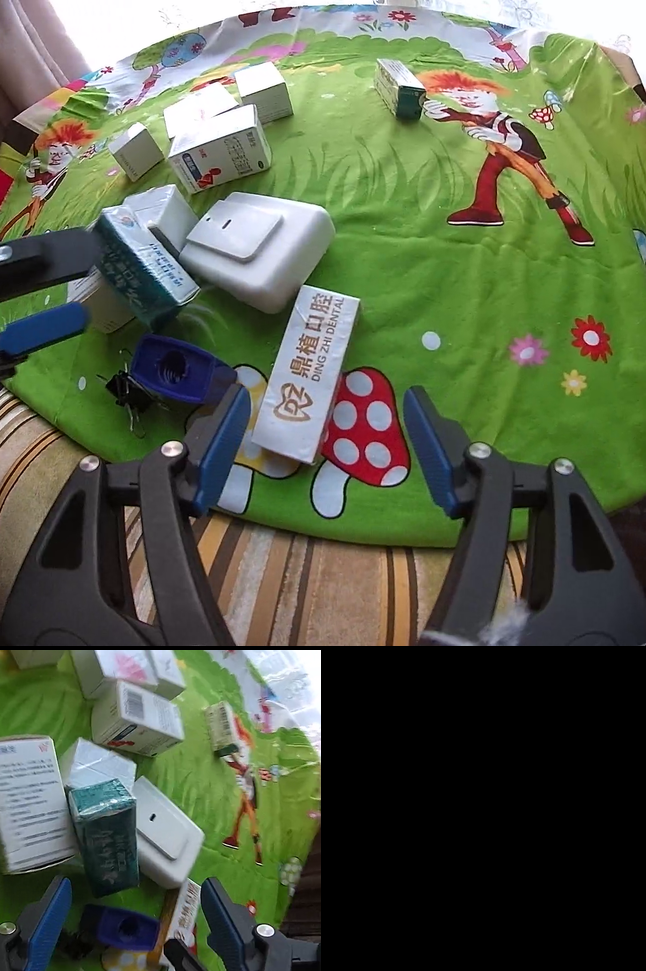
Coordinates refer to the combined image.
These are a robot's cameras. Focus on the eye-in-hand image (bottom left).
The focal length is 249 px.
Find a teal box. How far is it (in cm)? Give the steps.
Pixel: (105, 836)
Edge pixels: (78, 843), (135, 831)
Size in the image = √((135 − 78)² + (843 − 831)²) = 58 px
Actual size ≈ 3.0 cm
Depth = focal length × actual size ÷ size in the image = 249 × 3.0 ÷ 58 = 12.9 cm
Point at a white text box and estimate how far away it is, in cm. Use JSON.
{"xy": [24, 802], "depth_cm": 11.4}
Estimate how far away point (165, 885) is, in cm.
19.5
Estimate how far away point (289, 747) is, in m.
0.431
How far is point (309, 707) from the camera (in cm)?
53.9
